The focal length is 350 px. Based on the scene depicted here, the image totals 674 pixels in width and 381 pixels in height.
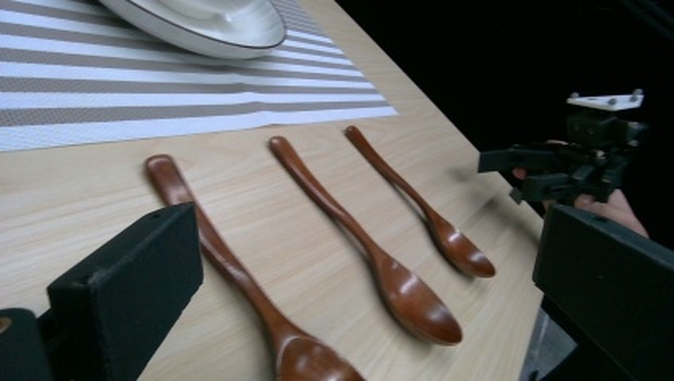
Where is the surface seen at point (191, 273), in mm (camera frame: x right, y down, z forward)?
(-34, 19, 79)

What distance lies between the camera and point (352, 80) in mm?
431

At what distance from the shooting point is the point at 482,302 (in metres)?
0.281

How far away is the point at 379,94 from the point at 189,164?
0.306 m

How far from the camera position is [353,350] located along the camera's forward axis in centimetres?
18.4

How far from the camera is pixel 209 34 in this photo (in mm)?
291

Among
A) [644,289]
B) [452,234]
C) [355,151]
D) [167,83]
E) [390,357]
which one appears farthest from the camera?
[355,151]

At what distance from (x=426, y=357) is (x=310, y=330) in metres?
0.081

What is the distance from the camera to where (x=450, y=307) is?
0.254 meters

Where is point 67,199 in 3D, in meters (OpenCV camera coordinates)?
(-0.119, 0.004, 0.151)

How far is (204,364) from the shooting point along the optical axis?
140 millimetres

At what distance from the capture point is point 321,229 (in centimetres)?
23.0

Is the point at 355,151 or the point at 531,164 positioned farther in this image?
the point at 531,164

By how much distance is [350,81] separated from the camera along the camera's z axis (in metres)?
0.424

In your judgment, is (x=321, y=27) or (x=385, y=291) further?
(x=321, y=27)

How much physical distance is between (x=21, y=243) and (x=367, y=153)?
0.822 ft

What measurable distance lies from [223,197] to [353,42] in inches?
16.57

